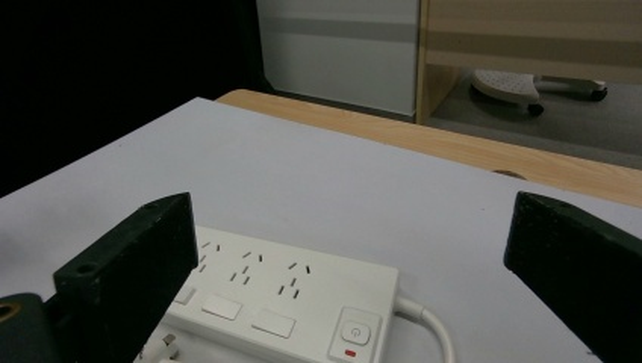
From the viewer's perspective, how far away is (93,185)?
0.45m

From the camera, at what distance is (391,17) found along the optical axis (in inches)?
53.49

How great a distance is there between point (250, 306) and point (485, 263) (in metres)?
0.20

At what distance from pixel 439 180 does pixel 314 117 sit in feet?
0.87

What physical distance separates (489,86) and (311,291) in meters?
1.75

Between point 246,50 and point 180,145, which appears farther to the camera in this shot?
point 246,50

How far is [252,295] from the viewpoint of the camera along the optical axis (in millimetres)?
252

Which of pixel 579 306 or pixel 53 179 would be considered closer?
pixel 579 306

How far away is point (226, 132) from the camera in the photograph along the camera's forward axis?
52.0 centimetres

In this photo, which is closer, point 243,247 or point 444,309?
point 444,309

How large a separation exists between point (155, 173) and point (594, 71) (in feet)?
4.67

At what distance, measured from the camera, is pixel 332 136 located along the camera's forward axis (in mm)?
469

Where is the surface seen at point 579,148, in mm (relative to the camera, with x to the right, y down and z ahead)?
(1052, -131, 1327)

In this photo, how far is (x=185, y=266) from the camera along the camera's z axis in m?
0.09

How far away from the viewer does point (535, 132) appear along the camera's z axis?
1.45m

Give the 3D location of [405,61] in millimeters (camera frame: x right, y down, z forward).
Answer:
(370, -525, 1436)

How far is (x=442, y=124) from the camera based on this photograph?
1.60 meters

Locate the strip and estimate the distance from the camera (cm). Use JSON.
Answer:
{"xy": [292, 301], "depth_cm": 24.3}
